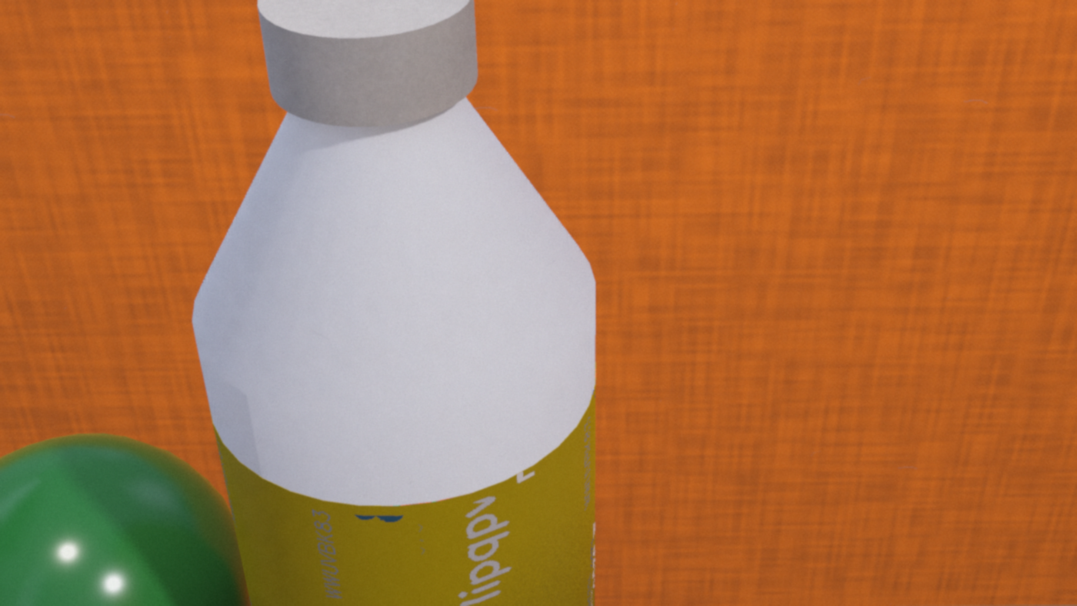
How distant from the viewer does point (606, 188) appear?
0.569 meters

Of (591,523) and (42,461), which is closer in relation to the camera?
(591,523)

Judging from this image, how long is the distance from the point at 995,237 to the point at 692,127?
0.145m

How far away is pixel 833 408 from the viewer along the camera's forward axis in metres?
0.637

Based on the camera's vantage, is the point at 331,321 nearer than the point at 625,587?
Yes

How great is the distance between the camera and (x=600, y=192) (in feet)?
1.870

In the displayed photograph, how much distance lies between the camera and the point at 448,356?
0.190 meters

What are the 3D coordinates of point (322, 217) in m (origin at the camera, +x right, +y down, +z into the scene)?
(-0.030, -0.012, 0.188)

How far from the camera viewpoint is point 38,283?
60.0 centimetres

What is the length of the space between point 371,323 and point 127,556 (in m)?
0.090

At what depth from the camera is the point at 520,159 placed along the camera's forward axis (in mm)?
561

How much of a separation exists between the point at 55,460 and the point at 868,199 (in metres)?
0.398

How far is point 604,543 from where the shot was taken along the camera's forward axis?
69.0cm

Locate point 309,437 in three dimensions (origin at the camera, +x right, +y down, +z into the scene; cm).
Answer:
(-3.3, 1.9, 19.3)

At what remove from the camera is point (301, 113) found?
0.184m

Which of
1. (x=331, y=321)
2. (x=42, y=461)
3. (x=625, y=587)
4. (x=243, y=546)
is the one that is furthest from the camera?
(x=625, y=587)

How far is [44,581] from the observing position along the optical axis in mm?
241

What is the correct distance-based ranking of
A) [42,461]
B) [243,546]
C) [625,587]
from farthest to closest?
[625,587] > [42,461] > [243,546]

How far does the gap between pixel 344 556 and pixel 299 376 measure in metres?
0.033

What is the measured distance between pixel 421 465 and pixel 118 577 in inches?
3.25

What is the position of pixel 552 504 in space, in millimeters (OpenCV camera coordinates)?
(2, 32, 214)
